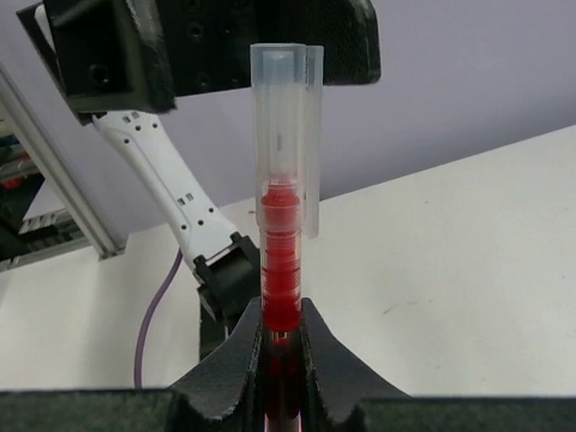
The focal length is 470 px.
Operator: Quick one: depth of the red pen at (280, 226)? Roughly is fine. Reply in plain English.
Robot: I'd estimate 10 cm.
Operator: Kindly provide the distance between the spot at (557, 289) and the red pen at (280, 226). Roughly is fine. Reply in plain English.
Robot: Close to 54 cm.
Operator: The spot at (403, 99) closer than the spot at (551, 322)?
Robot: no
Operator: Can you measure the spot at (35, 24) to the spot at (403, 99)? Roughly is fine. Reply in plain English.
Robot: 52 cm
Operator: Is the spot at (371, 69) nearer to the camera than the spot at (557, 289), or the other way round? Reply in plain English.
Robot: The nearer one is the spot at (371, 69).
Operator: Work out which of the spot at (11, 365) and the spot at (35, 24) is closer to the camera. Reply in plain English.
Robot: The spot at (35, 24) is nearer the lens.
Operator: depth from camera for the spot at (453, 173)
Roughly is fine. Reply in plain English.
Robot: Looks like 75 cm.
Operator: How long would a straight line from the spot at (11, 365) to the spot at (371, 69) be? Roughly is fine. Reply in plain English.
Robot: That's roughly 76 cm.
